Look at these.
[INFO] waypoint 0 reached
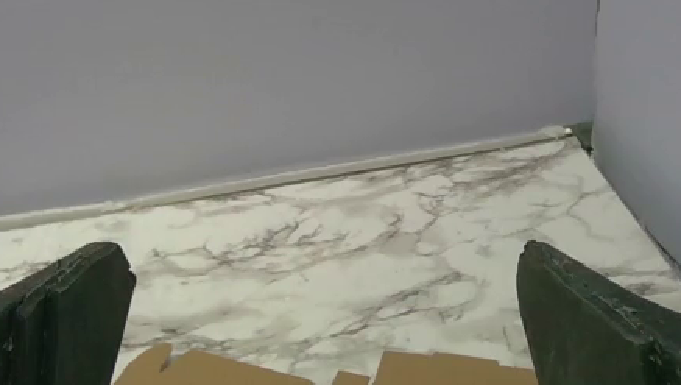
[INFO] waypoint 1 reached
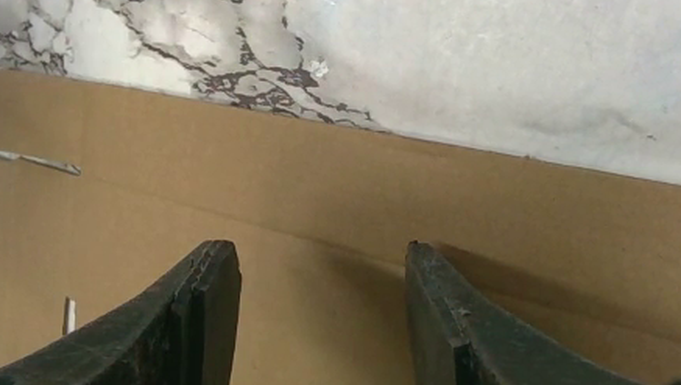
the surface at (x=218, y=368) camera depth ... 5 inches
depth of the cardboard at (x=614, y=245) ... 5 inches
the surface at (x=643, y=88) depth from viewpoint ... 5 inches
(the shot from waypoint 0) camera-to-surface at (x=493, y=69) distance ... 29 inches
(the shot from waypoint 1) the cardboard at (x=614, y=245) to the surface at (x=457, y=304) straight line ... 2 inches
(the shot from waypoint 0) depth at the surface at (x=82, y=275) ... 5 inches
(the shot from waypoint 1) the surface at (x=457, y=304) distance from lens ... 4 inches
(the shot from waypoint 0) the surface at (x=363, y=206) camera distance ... 27 inches
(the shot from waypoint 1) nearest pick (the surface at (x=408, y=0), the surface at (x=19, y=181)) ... The surface at (x=408, y=0)
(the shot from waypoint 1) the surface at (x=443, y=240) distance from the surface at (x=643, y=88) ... 2 inches
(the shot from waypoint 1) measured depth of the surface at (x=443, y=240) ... 6 inches
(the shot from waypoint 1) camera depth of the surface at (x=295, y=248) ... 7 inches
